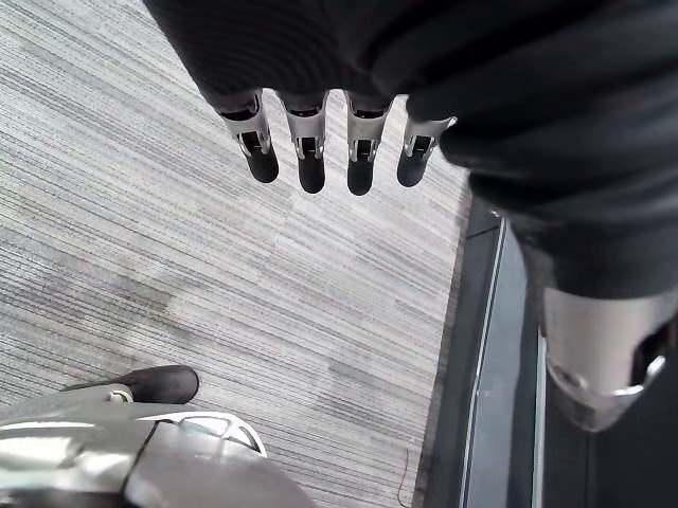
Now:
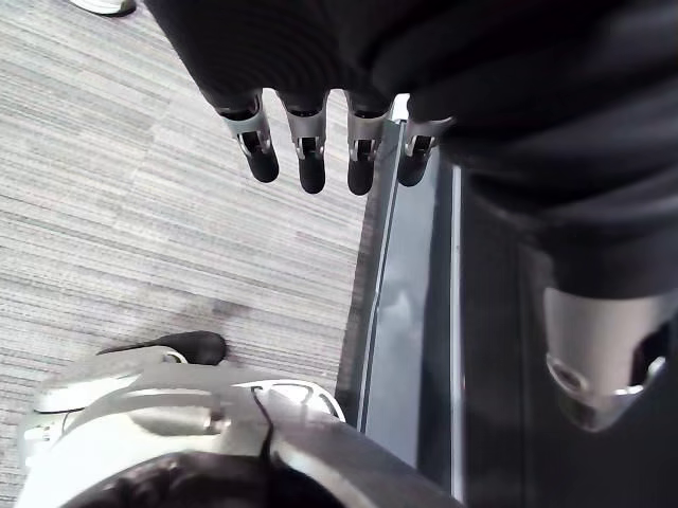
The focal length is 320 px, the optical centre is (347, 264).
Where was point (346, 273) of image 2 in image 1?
[434, 343]
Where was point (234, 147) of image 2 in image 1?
[352, 218]
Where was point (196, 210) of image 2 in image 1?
[320, 273]
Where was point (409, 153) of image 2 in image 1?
on the gripper
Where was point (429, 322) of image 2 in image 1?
[518, 407]
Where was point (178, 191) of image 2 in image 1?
[308, 255]
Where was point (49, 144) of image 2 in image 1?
[214, 205]
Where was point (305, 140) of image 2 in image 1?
on the gripper
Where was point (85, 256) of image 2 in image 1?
[235, 310]
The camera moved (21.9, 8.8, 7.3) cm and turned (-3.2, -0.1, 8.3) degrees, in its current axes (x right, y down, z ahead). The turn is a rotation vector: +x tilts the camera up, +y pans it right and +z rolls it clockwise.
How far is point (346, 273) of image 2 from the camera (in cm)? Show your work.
Match in image 1: (434, 343)
Lens distortion: small
With the camera's turn undone = (434, 343) rotated by (3.2, 0.1, -8.3) degrees = (443, 311)
Shift in x = 443 - 346 = 97 px
Pixels from centre = 443 - 347 = 96 px
Depth = (focal length × move right - pixels from centre × move ahead) / shift = (320 × 21.9 - 96 × 7.3) / 97 = (7008 - 700.8) / 97 = 6307.2 / 97 = 65.0 cm
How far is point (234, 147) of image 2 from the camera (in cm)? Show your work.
Match in image 1: (352, 218)
Lens distortion: small
With the camera's turn undone = (352, 218) rotated by (3.2, 0.1, -8.3) degrees = (345, 199)
Shift in x = 345 - 234 = 111 px
Pixels from centre = 345 - 347 = -2 px
Depth = (focal length × move right - pixels from centre × move ahead) / shift = (320 × 21.9 - (-2) × 7.3) / 111 = (7008 - (-14.6)) / 111 = 7022.6 / 111 = 63.3 cm
